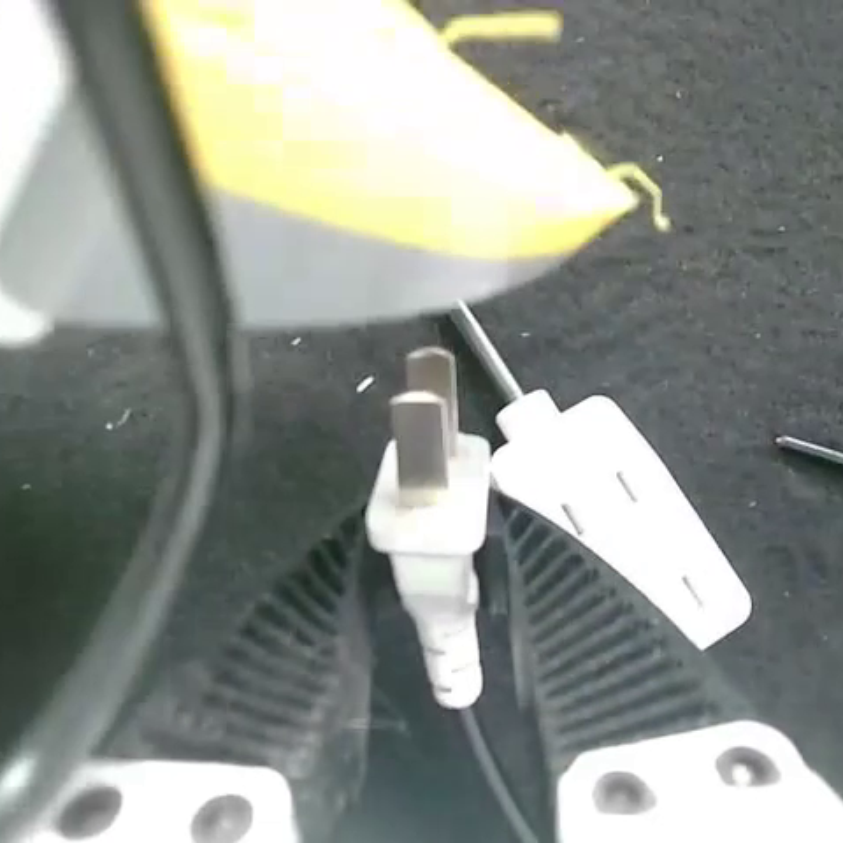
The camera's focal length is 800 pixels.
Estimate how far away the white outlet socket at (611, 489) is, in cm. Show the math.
True size ≈ 5.8 cm
Endpoints: (506, 407), (751, 599)
Apparent size = √((751 − 506)² + (599 − 407)²) = 311 px
Distance from the camera = focal length × true size ÷ apparent size = 800 × 5.8 ÷ 311 = 14.9 cm
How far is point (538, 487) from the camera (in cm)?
14.7
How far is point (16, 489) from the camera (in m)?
0.148
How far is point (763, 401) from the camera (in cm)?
17.4
